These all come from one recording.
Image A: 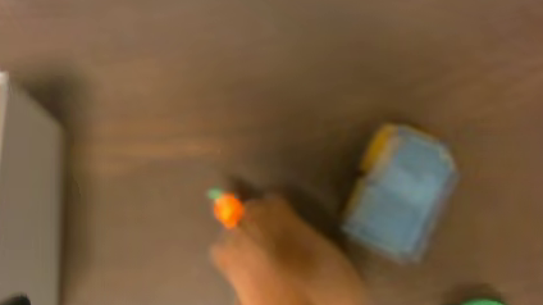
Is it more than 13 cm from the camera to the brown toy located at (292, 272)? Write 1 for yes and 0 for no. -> 1
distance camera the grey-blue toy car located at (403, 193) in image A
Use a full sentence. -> The grey-blue toy car located at (403, 193) in image A appears at a camera distance of 28.7 cm.
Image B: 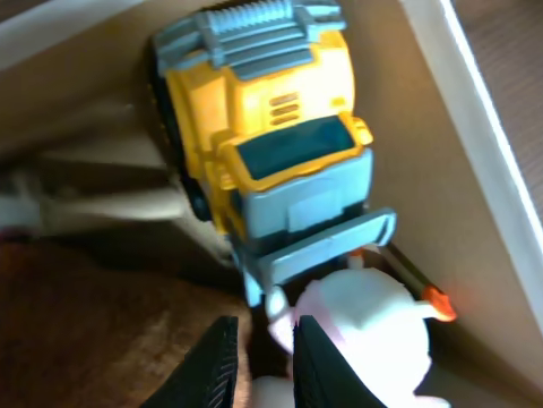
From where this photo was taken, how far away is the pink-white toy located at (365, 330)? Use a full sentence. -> The distance between the lens and the pink-white toy located at (365, 330) is 12.5 cm.
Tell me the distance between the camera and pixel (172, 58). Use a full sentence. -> The distance from the camera to pixel (172, 58) is 9.8 cm.
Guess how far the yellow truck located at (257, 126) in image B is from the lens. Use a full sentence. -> The yellow truck located at (257, 126) in image B lies at roughly 10.1 cm from the camera.
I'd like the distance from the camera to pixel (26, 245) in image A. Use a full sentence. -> Along the camera's viewing axis, pixel (26, 245) in image A is 28.9 cm out.
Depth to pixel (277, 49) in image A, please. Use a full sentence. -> Seen from the camera, pixel (277, 49) in image A lies at a depth of 42.1 cm.
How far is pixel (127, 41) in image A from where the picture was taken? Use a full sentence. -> Looking through the camera, pixel (127, 41) in image A is about 43.1 cm away.
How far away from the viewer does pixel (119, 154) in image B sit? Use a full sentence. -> The scene depth at pixel (119, 154) in image B is 16.2 cm.
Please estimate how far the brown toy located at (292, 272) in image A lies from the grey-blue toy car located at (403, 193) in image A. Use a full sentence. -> The vector from the brown toy located at (292, 272) in image A to the grey-blue toy car located at (403, 193) in image A has a length of 9.2 cm.
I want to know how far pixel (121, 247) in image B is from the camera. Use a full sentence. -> The estimated depth of pixel (121, 247) in image B from the camera is 16.4 cm.
